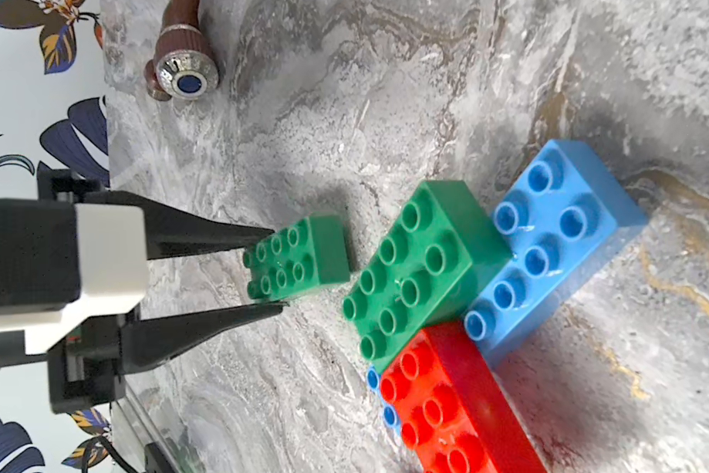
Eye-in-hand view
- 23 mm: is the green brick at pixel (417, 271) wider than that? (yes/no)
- yes
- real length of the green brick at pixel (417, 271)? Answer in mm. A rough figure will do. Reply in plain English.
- I'd put the green brick at pixel (417, 271) at 65 mm.
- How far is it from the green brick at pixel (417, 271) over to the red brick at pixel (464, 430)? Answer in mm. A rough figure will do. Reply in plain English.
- Best guess: 49 mm.
